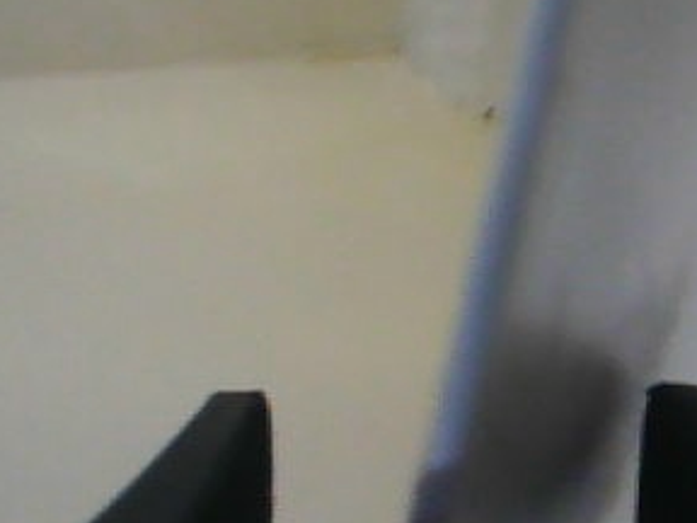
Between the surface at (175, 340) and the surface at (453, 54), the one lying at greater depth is the surface at (453, 54).
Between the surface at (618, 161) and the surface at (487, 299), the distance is 1.8cm.
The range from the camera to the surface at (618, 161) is 9.8cm.
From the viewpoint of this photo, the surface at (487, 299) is 9.0cm away.
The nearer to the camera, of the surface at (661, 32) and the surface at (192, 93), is the surface at (661, 32).
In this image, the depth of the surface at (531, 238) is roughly 9.0cm.
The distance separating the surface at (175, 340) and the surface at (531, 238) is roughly 24.0cm.
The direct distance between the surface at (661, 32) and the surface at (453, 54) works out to 45.6cm.
